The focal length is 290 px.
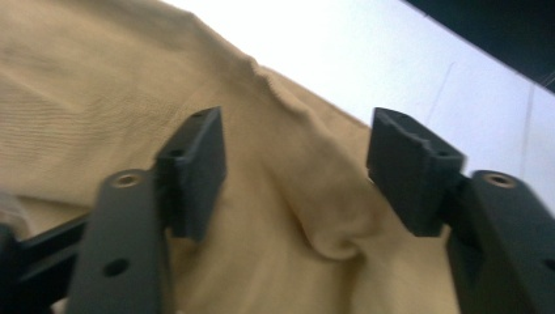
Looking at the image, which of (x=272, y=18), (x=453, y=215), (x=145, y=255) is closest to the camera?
(x=145, y=255)

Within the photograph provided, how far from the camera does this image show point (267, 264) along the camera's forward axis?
0.495 feet

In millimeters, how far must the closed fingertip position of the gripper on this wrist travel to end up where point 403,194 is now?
43

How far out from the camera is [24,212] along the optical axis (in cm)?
12.7

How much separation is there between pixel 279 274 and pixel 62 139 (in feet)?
0.442

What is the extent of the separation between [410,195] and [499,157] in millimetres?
223

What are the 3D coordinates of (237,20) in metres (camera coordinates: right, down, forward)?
(-0.034, -0.116, 0.239)

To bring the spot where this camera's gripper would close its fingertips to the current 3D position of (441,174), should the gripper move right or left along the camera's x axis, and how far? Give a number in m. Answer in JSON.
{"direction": "right", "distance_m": 0.042}

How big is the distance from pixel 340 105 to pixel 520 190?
0.163m

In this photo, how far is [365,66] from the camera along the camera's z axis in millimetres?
258

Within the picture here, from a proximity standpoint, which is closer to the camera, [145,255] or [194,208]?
[145,255]

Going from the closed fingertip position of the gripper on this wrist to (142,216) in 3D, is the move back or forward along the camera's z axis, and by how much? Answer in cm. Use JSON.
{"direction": "back", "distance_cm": 4.3}

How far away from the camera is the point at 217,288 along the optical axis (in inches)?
5.25

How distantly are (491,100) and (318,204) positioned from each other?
246 millimetres

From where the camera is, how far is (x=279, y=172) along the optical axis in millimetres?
177

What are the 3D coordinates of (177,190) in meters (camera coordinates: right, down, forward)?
(-0.029, 0.009, 0.081)

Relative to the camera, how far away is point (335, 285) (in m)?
0.159

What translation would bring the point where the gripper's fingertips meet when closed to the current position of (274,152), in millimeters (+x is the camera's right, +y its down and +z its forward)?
(-7, 2, 73)

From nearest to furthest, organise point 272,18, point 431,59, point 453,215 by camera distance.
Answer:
1. point 453,215
2. point 272,18
3. point 431,59

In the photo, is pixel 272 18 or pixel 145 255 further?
pixel 272 18

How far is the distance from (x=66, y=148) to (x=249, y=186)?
98 mm

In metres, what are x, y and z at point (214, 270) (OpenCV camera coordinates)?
(-0.031, 0.055, 0.137)

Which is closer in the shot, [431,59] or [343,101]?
[343,101]

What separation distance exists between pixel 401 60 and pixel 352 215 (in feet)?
0.619

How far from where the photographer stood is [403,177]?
0.092 meters

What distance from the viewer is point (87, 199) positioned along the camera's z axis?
0.135 m

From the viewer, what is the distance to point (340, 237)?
0.534ft
